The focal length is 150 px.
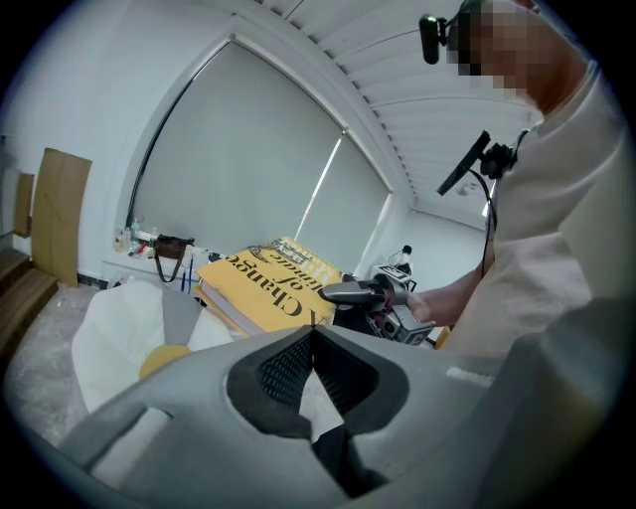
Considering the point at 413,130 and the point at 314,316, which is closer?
the point at 314,316

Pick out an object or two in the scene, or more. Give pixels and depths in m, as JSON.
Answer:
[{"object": "book", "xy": [269, 283], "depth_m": 0.195}]

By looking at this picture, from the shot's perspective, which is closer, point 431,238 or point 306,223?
point 306,223

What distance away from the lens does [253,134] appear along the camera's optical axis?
1206 mm

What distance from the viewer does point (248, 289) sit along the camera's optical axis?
170mm

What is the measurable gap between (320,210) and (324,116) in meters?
1.26

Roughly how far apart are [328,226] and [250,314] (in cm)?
216.6

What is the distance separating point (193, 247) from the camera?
43.50 inches

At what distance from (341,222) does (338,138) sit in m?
1.26

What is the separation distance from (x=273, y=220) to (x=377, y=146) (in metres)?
2.01

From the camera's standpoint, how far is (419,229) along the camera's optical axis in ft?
11.42

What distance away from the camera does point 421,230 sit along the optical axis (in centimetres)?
344.8

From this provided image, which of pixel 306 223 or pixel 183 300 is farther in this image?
pixel 306 223

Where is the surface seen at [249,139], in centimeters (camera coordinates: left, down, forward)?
(66.9, -112.8, 120.5)

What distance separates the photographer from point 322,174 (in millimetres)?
1857

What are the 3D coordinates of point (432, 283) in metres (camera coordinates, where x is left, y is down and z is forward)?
(-2.725, 0.725, 3.001)

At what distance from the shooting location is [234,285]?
0.540 ft

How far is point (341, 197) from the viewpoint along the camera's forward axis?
220.6cm
